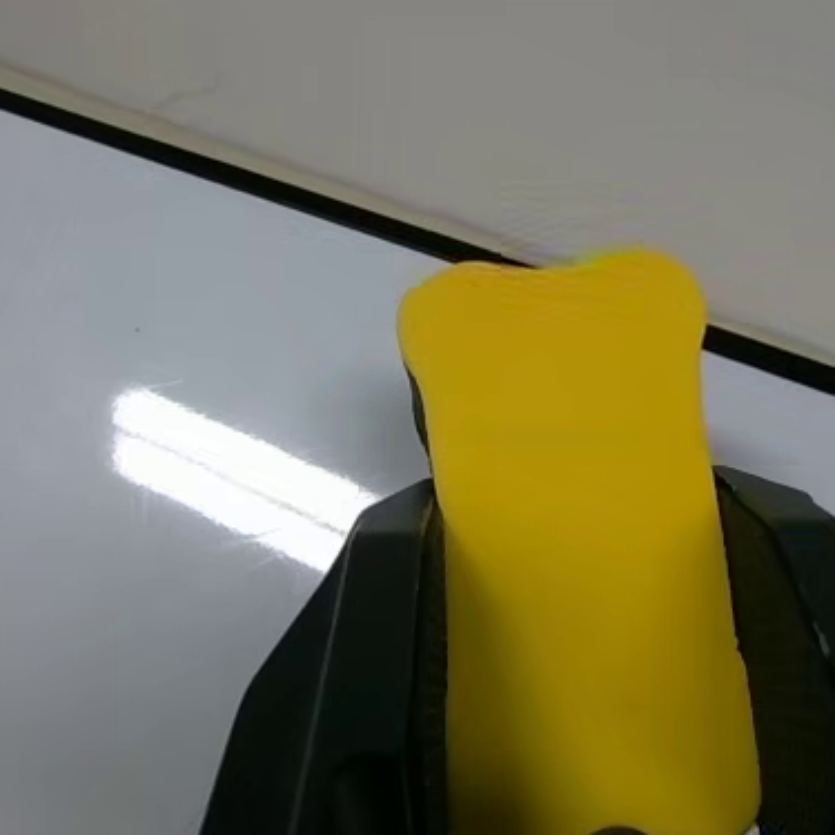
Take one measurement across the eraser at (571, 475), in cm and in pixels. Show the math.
Physical size ≈ 6.4 cm
Endpoints: (549, 267), (609, 832)
Size in pixels = √((609 − 549)² + (832 − 267)²) = 568 px
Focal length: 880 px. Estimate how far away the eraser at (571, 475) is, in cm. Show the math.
Depth = focal length × physical size / size in pixels = 880 × 6.4 / 568 = 9.9 cm
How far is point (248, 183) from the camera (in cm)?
17.7
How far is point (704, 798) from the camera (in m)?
0.082
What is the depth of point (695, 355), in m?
0.103
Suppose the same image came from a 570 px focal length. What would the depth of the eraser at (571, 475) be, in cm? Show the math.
Depth = focal length × physical size / size in pixels = 570 × 6.4 / 568 = 6.4 cm
